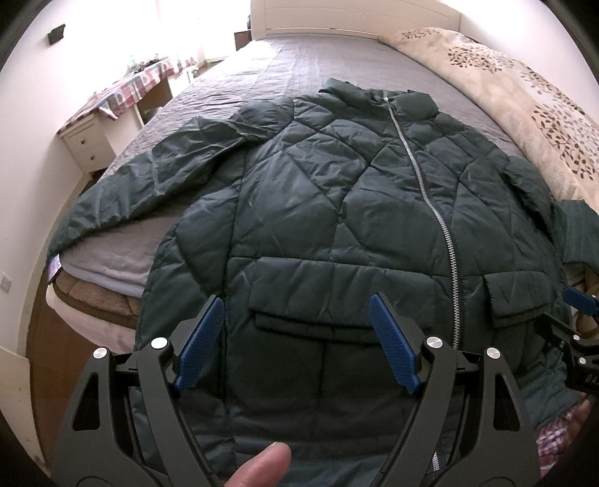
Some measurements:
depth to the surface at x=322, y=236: 187 mm
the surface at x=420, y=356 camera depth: 65 mm
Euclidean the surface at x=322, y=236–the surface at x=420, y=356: 131 mm
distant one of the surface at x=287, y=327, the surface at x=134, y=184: The surface at x=134, y=184
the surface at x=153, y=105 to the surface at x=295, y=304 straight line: 2225 mm
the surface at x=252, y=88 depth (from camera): 481 mm
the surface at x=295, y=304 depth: 156 mm
